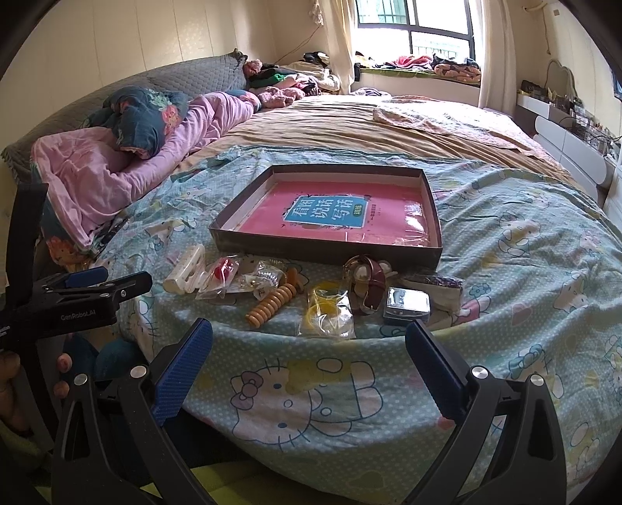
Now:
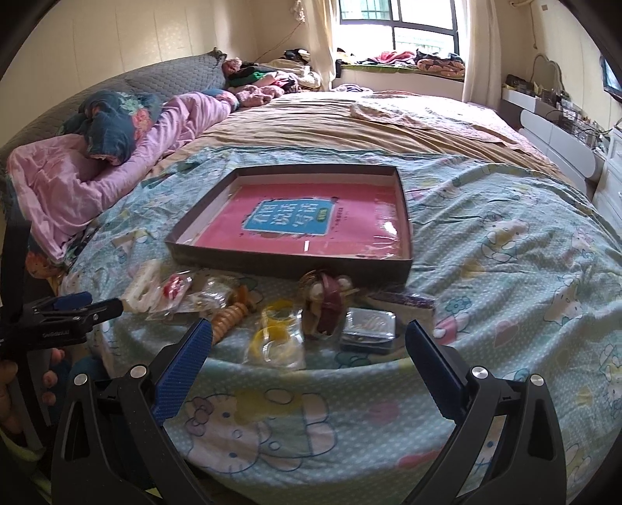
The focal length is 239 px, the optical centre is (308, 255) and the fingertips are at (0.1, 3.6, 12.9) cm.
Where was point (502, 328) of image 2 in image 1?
[518, 309]
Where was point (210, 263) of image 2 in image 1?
[255, 250]
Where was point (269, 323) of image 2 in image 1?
[319, 300]
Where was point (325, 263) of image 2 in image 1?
[366, 249]
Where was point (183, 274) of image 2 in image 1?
[231, 258]
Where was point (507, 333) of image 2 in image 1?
[522, 314]
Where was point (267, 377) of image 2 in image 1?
[321, 346]
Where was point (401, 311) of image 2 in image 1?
[433, 291]
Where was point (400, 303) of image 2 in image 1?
[433, 283]
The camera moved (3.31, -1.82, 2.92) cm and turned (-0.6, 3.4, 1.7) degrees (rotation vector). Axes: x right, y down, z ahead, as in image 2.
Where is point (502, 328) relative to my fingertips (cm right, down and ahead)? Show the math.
Match in image 1: (518, 309)
Lens distortion: too large to triangulate
Depth ≈ 15.9 cm
Right of the camera ≈ 18.0 cm
Down from the camera ≈ 6.7 cm
From the fingertips = (right, down, depth) - fingertips = (18.0, 6.7, 15.9) - (0.1, 3.6, 12.9) = (17.9, 3.1, 3.0) cm
Between the fingers? no
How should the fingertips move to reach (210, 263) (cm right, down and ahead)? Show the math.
Match in image 1: (255, 250)
Lens distortion: too large to triangulate
Depth ≈ 27.8 cm
Right of the camera ≈ -12.1 cm
Down from the camera ≈ 1.0 cm
From the fingertips = (right, down, depth) - fingertips = (-12.1, 1.0, 27.8) - (0.1, 3.6, 12.9) = (-12.2, -2.6, 14.9) cm
Between the fingers? no
